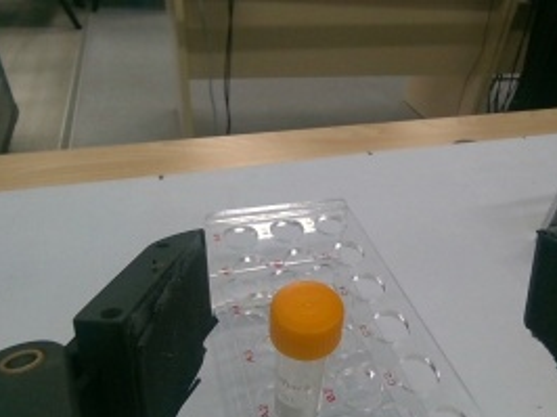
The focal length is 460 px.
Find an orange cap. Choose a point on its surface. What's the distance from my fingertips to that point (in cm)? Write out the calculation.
Where the fingertips would meet: pixel (363, 259), depth ≈ 11.2 cm
Orange cap: pixel (304, 306), depth ≈ 12.6 cm
Ahead = object depth - fingertip depth = 12.6 - 11.2 = 1.4 cm
Right of the fingertips ≈ -1.5 cm
Down from the fingertips ≈ 1.3 cm
Distance = √(ahead² + right² + down²) = √(1.4² + (-1.5)² + 1.3²) = 2.4 cm
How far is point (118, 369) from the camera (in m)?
0.065
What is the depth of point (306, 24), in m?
1.450
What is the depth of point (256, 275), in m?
0.210
